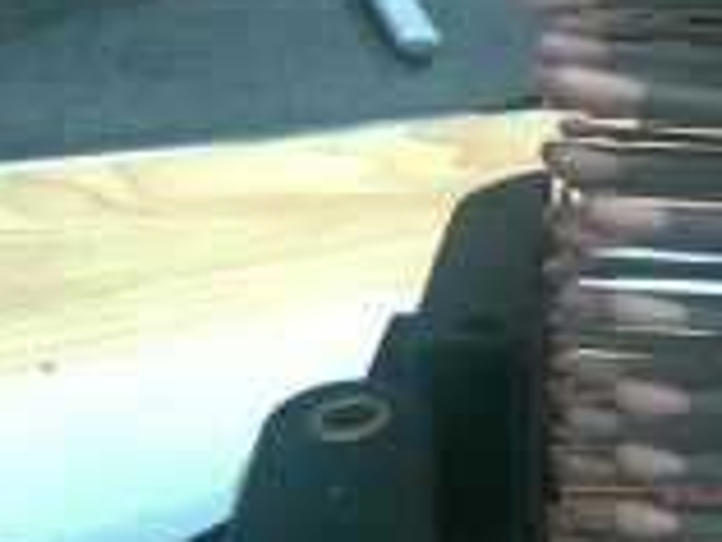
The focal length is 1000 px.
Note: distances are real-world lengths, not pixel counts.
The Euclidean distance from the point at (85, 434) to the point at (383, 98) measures 121.1 cm.
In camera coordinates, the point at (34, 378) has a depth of 27.8 cm.
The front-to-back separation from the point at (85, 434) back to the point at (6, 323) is 4.2 cm.
